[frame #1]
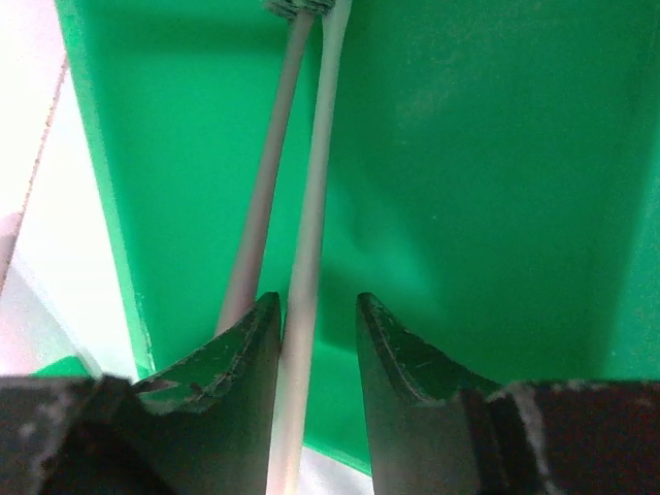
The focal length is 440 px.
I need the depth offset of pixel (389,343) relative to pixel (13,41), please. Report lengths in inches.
-5.0 in

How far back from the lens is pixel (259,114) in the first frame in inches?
5.3 in

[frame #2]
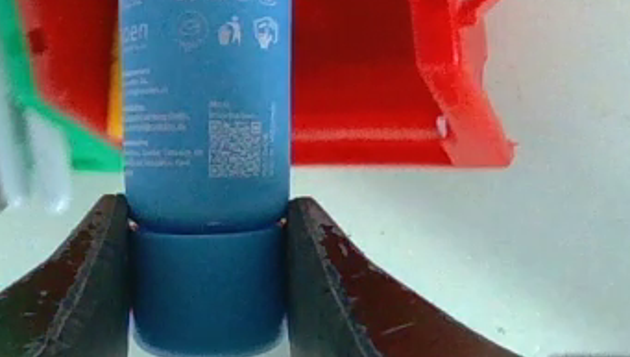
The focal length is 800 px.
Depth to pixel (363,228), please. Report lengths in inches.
11.2 in

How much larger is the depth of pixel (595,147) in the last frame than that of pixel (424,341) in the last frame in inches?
6.3 in

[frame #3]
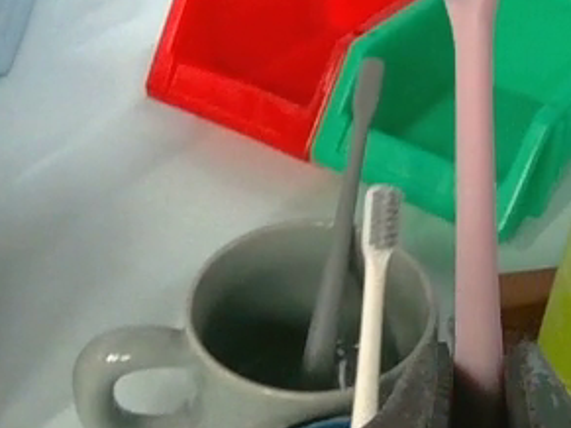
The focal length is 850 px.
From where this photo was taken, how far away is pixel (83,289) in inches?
17.7 in

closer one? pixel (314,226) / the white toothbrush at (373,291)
the white toothbrush at (373,291)

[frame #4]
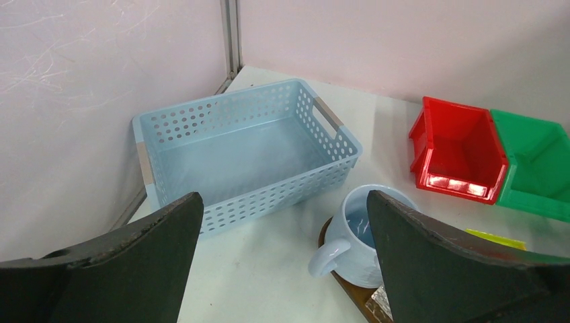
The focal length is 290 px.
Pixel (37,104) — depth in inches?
11.8 in

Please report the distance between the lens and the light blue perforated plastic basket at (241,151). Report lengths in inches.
20.4 in

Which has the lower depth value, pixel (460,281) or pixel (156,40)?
pixel (460,281)

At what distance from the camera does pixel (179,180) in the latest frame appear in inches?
18.4 in

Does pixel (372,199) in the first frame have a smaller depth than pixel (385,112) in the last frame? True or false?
true

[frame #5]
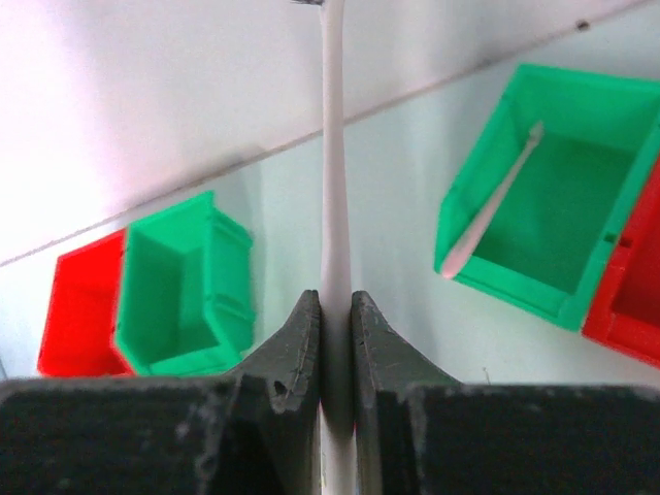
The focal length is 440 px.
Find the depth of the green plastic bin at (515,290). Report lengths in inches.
13.0 in

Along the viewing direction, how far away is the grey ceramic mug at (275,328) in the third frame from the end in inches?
14.7 in

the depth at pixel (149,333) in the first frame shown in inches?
4.7 in

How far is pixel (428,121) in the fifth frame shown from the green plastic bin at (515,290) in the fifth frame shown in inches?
8.6 in

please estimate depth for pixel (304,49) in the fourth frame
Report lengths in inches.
25.9 in

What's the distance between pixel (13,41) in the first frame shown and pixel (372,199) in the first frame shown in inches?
8.4 in

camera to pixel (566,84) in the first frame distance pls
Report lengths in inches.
4.4 in

